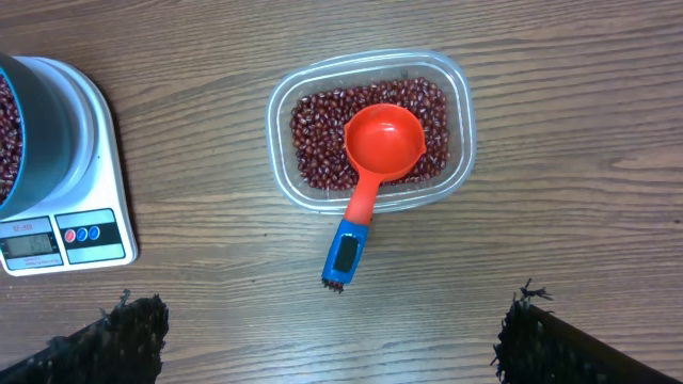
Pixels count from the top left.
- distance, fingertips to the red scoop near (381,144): 20.4 centimetres
